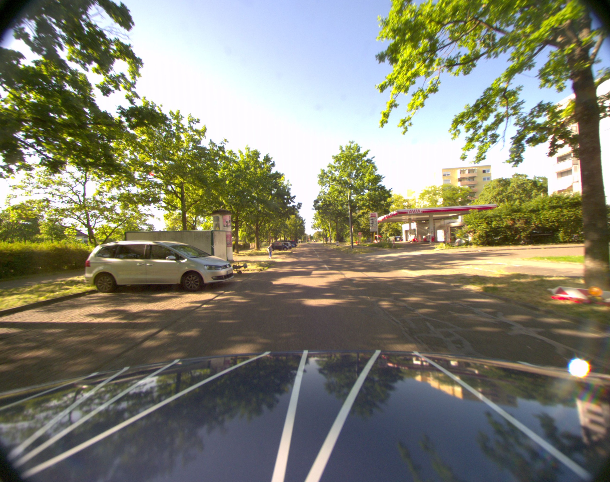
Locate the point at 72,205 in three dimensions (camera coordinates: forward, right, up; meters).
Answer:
(14.90, -16.23, 2.66)

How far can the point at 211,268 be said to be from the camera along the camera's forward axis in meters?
7.21

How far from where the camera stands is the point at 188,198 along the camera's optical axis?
57.6ft

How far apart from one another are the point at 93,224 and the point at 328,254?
21.0 metres

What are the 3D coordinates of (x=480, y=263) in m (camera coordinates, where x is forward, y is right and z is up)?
(11.76, 9.54, -1.11)

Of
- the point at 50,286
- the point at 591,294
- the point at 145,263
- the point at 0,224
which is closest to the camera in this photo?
the point at 591,294

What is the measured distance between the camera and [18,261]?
12318 millimetres

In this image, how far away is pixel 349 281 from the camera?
9037 mm

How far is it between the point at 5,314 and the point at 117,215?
46.7 ft

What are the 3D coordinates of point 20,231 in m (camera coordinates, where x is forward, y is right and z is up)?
(45.07, -60.07, 2.42)

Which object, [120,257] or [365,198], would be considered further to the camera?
[365,198]

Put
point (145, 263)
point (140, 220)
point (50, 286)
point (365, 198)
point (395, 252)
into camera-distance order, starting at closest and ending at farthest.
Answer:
1. point (145, 263)
2. point (50, 286)
3. point (140, 220)
4. point (395, 252)
5. point (365, 198)

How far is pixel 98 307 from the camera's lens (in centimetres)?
601

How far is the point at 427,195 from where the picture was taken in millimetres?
68884

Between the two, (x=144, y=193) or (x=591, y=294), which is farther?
(x=144, y=193)

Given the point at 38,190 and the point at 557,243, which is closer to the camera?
the point at 38,190

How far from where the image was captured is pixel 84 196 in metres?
16.5

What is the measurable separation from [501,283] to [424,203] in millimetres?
73346

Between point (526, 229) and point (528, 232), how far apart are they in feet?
1.42

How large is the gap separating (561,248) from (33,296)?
100ft

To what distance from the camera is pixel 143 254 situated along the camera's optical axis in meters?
7.14

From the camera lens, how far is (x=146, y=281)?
23.0ft

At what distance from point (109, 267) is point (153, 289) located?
1572 millimetres
